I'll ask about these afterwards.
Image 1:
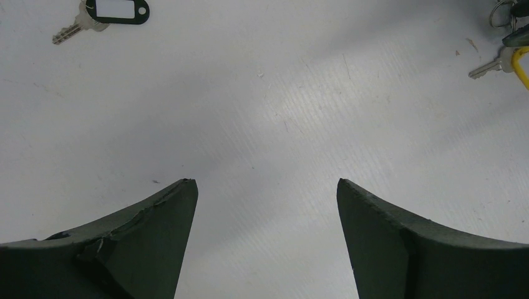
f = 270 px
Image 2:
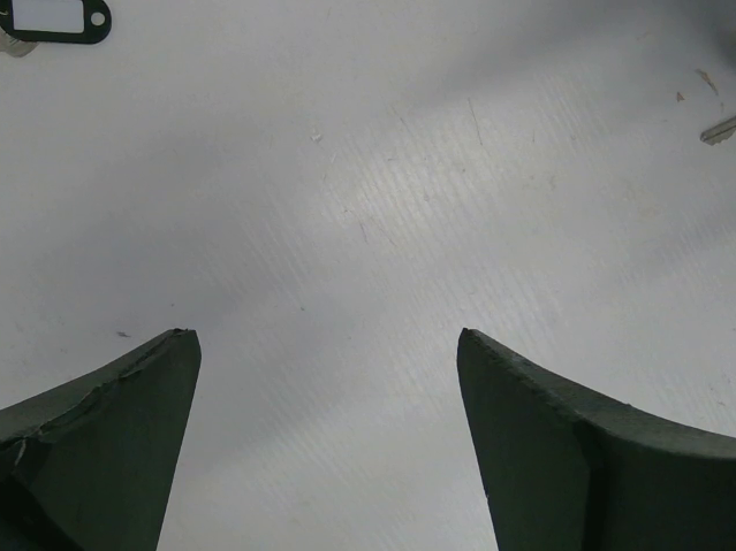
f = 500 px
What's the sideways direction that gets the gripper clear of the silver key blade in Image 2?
left
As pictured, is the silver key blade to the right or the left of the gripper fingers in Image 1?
right
